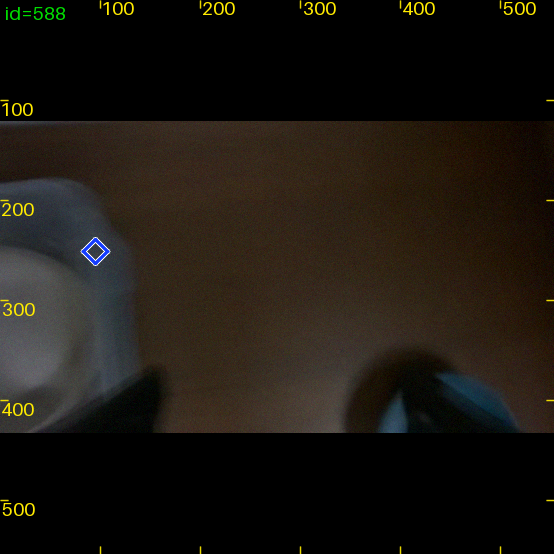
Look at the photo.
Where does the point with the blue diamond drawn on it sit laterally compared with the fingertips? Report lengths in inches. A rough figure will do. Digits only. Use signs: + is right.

-9

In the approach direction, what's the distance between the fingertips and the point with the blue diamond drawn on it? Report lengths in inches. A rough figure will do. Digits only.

11

